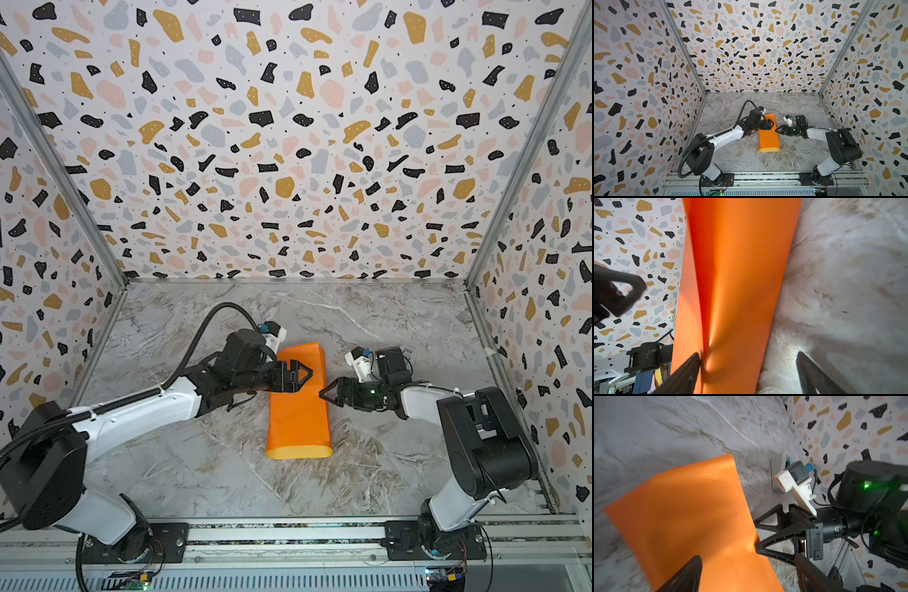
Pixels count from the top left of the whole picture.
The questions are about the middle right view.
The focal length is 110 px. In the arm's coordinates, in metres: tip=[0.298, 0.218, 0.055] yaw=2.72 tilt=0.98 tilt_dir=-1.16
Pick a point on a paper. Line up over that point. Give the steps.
Paper: at (738, 282)
Spot straight below the gripper: (778, 346)
Offset right in the picture ≈ 0.005 m, ignoring height (the point only appears left of the landing spot because of the viewpoint)
Offset up in the picture ≈ 0.058 m
Picture right, in the arm's axes = (cos(yaw), sin(yaw)) = (cos(2.72), sin(2.72)) = (-0.912, 0.409)
Picture up, in the arm's axes = (-sin(yaw), cos(yaw)) = (-0.409, -0.912)
Move = offset right × picture right + offset up × picture up = 0.005 × (-0.912, 0.409) + 0.058 × (-0.409, -0.912) = (-0.028, -0.051) m
Target = tip + move = (0.298, 0.218) + (-0.028, -0.051) = (0.270, 0.167) m
Length of the move = √((-0.028)² + (-0.051)²) = 0.058 m
Lined up to begin with (within 0.02 m)? 0.058 ≥ 0.02, so no
